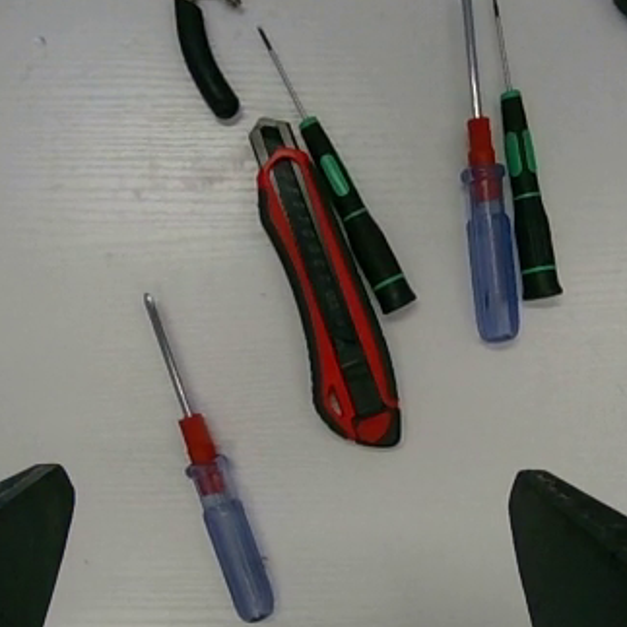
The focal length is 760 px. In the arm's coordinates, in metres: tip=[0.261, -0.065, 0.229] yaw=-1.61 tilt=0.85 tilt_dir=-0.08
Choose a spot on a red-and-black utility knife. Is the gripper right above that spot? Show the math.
Red-and-black utility knife: at (348, 352)
Spot straight below the gripper: (286, 417)
Offset right in the picture ≈ 0.028 m
Offset up in the picture ≈ 0.031 m
Picture right, in the arm's axes = (cos(yaw), sin(yaw)) = (cos(-1.61), sin(-1.61)) = (-0.039, -0.999)
Picture up, in the arm's axes = (-sin(yaw), cos(yaw)) = (0.999, -0.039)
Move = offset right * picture right + offset up * picture up = 0.028 * (-0.039, -0.999) + 0.031 * (0.999, -0.039) = (0.030, -0.029) m
New position = tip + move = (0.261, -0.065) + (0.030, -0.029) = (0.291, -0.094) m
Length of the move = sqrt(0.030^2 + (-0.029)^2) = 0.042 m
Lined up (within 0.02 m)? 0.042 >= 0.02, so no
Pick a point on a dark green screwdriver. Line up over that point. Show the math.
Dark green screwdriver: at (383, 270)
Spot straight below the gripper: (286, 417)
Offset right in the picture ≈ 0.044 m
Offset up in the picture ≈ 0.069 m
Picture right, in the arm's axes = (cos(yaw), sin(yaw)) = (cos(-1.61), sin(-1.61)) = (-0.039, -0.999)
Picture up, in the arm's axes = (-sin(yaw), cos(yaw)) = (0.999, -0.039)
Move = offset right * picture right + offset up * picture up = 0.044 * (-0.039, -0.999) + 0.069 * (0.999, -0.039) = (0.067, -0.047) m
New position = tip + move = (0.261, -0.065) + (0.067, -0.047) = (0.328, -0.112) m
Length of the move = sqrt(0.067^2 + (-0.047)^2) = 0.082 m
Lined up before the move (within 0.02 m)? 0.082 >= 0.02, so no
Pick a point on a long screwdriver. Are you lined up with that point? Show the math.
Long screwdriver: at (490, 239)
Spot straight below the gripper: (286, 417)
Offset right in the picture ≈ 0.094 m
Offset up in the picture ≈ 0.084 m
Picture right, in the arm's axes = (cos(yaw), sin(yaw)) = (cos(-1.61), sin(-1.61)) = (-0.039, -0.999)
Picture up, in the arm's axes = (-sin(yaw), cos(yaw)) = (0.999, -0.039)
Move = offset right * picture right + offset up * picture up = 0.094 * (-0.039, -0.999) + 0.084 * (0.999, -0.039) = (0.080, -0.097) m
New position = tip + move = (0.261, -0.065) + (0.080, -0.097) = (0.341, -0.162) m
Length of the move = sqrt(0.080^2 + (-0.097)^2) = 0.126 m
Lined up (within 0.02 m)? 0.126 >= 0.02, so no
